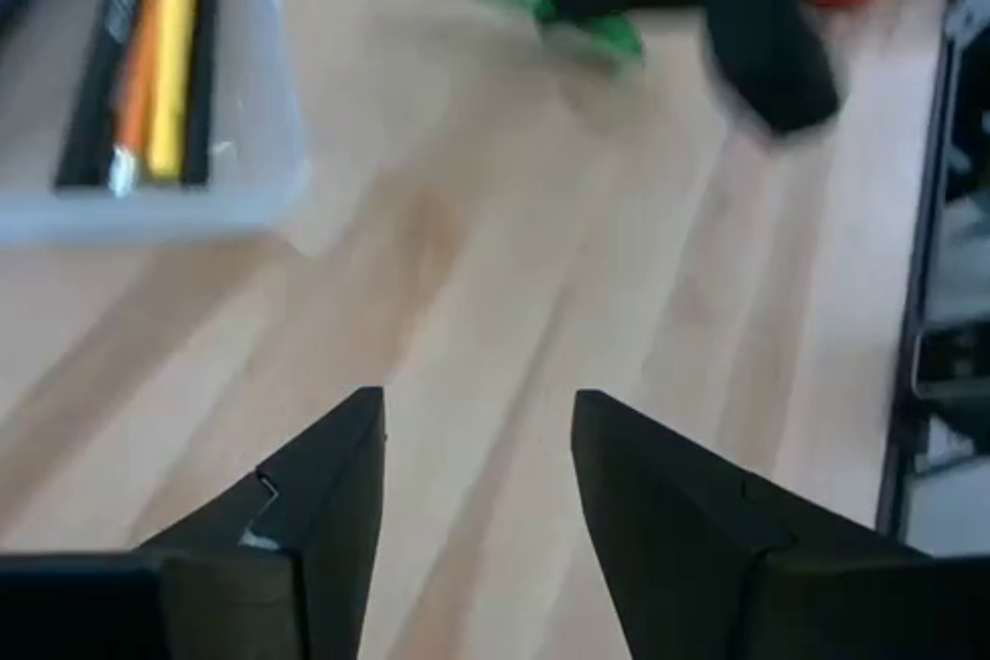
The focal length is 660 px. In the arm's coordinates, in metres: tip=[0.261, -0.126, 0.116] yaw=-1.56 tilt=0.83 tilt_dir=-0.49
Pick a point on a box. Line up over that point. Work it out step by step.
Box: pixel (33, 173)
Spot straight below the gripper: (281, 478)
Error right in the picture ≈ -0.085 m
Error up in the picture ≈ 0.089 m
Picture right, in the arm's axes = (cos(yaw), sin(yaw)) = (cos(-1.56), sin(-1.56)) = (0.011, -1.000)
Picture up, in the arm's axes = (-sin(yaw), cos(yaw)) = (1.000, 0.011)
Move = error right * picture right + error up * picture up = -0.085 * (0.011, -1.000) + 0.089 * (1.000, 0.011) = (0.088, 0.086) m
Goal = tip + move = (0.261, -0.126) + (0.088, 0.086) = (0.349, -0.040) m
Distance to move = sqrt(0.088^2 + 0.086^2) = 0.123 m
Lined up before the move (within 0.02 m)? 0.123 >= 0.02, so no
